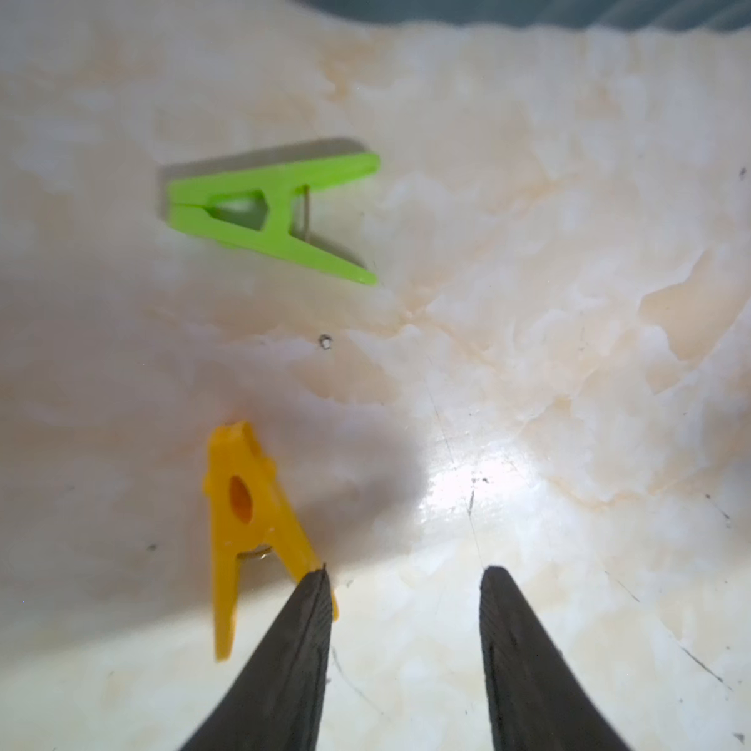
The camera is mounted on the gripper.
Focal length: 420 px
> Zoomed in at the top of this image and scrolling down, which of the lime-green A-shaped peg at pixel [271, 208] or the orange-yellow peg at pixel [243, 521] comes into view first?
the lime-green A-shaped peg
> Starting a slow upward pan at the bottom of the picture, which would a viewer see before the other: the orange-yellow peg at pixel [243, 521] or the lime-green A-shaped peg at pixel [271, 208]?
the orange-yellow peg
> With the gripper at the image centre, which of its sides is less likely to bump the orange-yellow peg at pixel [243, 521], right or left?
right
